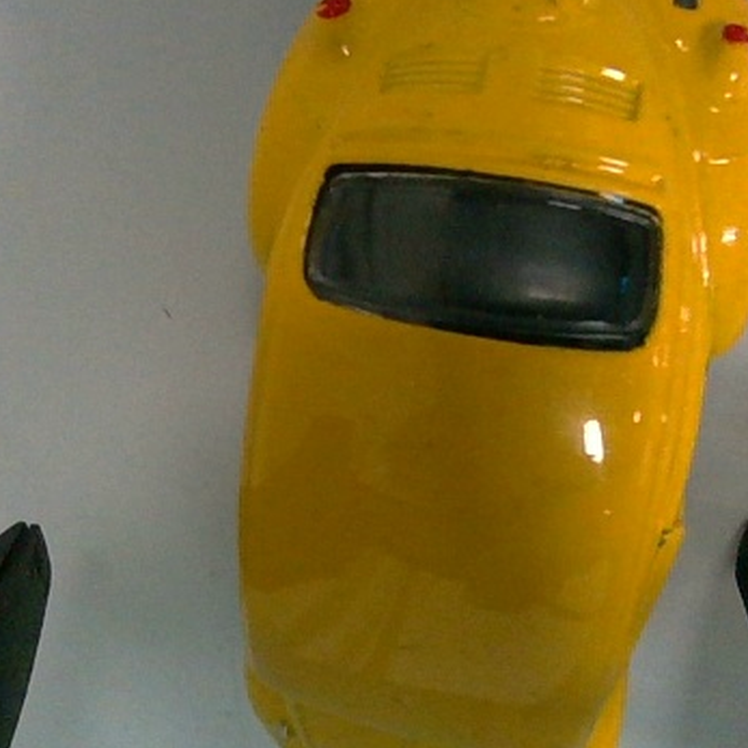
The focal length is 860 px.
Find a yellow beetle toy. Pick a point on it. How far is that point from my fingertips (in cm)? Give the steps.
Where the fingertips would meet: pixel (378, 530), depth ≈ 10.2 cm
Yellow beetle toy: pixel (516, 169), depth ≈ 6.4 cm
Ahead = object depth - fingertip depth = 6.4 - 10.2 = -3.8 cm
Right of the fingertips ≈ 0.7 cm
Down from the fingertips ≈ -3.5 cm
Distance = sqrt(ahead^2 + right^2 + down^2) = sqrt((-3.8)^2 + 0.7^2 + (-3.5)^2) = 5.2 cm
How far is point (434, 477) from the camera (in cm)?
6.9
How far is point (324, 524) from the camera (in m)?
0.075
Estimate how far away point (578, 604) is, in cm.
7.0
